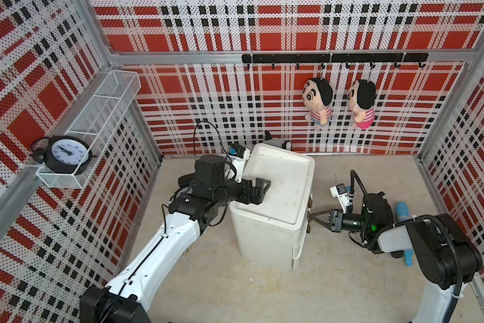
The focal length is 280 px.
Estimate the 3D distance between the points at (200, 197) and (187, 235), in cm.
11.3
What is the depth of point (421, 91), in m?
1.040
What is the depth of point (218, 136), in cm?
122.4
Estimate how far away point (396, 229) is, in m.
0.671
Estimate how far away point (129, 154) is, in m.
1.064
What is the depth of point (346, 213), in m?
0.853
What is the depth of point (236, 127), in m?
1.183
